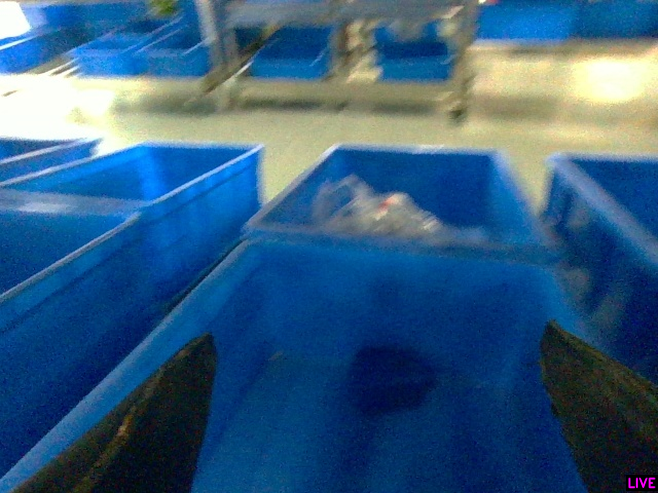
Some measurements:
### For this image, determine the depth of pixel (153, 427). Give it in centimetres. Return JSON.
{"value_cm": 7.3}

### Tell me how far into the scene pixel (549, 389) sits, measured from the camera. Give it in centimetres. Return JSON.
{"value_cm": 9.6}

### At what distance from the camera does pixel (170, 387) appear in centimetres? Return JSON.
{"value_cm": 8.1}

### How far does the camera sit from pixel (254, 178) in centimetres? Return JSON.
{"value_cm": 88.9}

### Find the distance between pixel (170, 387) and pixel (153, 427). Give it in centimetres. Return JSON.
{"value_cm": 0.9}

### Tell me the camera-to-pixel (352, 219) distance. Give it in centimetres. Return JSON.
{"value_cm": 66.1}

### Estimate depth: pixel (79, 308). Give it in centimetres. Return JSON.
{"value_cm": 43.5}

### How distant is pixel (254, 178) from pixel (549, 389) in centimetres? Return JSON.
{"value_cm": 84.9}

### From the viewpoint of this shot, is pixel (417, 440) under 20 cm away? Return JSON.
{"value": false}

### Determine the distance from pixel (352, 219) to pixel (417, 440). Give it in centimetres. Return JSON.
{"value_cm": 35.5}

